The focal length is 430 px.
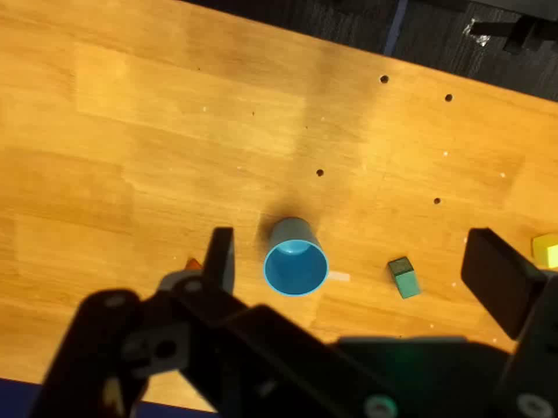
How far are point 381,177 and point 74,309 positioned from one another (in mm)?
478

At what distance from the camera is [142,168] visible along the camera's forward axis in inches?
21.46

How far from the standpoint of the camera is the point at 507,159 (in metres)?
0.539

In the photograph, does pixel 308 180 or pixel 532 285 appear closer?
pixel 532 285

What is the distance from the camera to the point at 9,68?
0.500 m

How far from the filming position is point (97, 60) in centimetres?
49.7

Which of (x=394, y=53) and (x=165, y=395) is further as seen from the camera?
(x=394, y=53)

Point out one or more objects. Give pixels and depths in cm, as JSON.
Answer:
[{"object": "blue cup", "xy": [295, 268], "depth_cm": 57.9}]

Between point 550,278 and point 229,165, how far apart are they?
450mm

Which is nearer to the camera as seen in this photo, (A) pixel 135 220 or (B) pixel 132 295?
(B) pixel 132 295

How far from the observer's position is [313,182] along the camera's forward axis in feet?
1.810

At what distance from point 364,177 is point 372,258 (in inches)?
4.67

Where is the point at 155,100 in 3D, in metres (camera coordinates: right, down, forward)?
(-0.149, -0.131, 0.513)

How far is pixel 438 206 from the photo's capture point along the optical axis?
22.18 inches

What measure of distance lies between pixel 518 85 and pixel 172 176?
3.852 feet

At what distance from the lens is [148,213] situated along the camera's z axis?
569 mm

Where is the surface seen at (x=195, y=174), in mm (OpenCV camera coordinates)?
(-108, -44, 548)

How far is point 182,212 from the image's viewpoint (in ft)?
1.865
